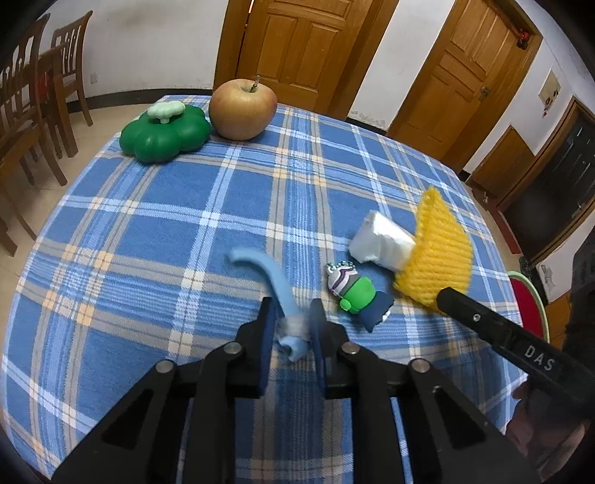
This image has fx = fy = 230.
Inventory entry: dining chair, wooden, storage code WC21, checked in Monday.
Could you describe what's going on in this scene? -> A black two-jawed gripper is held over a cloth-covered table in a room with wooden doors and chairs. On the table are an apple, a green lobed object with a pale top, a pale blue curved object, a small white packet, a little figure and a yellow piece of netting.
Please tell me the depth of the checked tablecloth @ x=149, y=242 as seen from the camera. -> 128 millimeters
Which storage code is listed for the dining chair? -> WC21
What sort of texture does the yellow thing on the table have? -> A bumpy, net-like texture
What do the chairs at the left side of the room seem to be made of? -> They seem to be made of wood.
